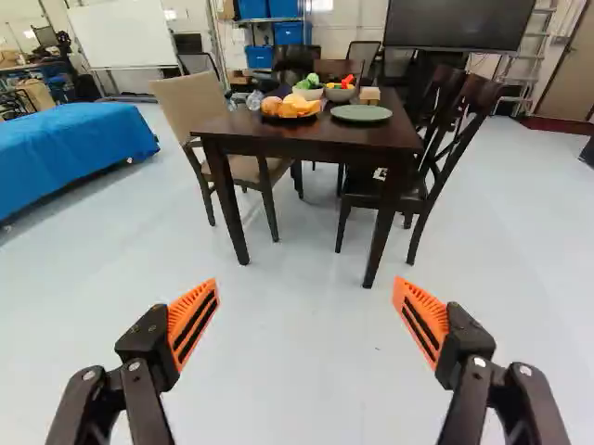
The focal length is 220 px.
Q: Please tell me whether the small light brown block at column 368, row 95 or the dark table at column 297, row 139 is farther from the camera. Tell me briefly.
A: The small light brown block, it's more distant.
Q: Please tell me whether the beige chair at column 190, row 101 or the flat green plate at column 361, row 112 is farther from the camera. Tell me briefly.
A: The beige chair, it's more distant.
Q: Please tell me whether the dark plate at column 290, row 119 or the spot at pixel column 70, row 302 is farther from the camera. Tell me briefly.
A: The spot at pixel column 70, row 302, it's more distant.
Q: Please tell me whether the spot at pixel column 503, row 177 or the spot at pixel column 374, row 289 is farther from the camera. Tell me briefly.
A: The spot at pixel column 503, row 177, it's more distant.
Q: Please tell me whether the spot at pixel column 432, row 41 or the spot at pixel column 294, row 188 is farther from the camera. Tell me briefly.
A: The spot at pixel column 432, row 41, it's more distant.
